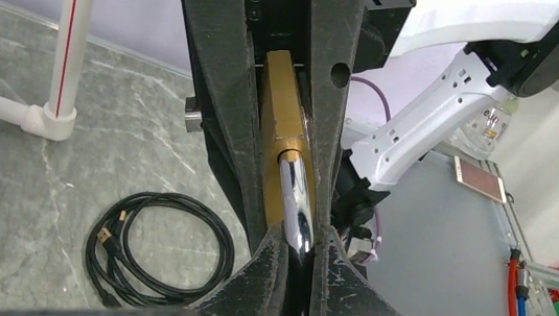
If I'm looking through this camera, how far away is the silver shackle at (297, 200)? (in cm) ~13.3 centimeters
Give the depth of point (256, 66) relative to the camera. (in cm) ~18.0 centimeters
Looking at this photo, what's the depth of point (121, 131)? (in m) ~0.631 meters
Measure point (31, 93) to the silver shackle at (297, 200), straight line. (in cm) ~58.0 centimeters
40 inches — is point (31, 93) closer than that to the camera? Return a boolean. True
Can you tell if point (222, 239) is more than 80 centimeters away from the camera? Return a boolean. False
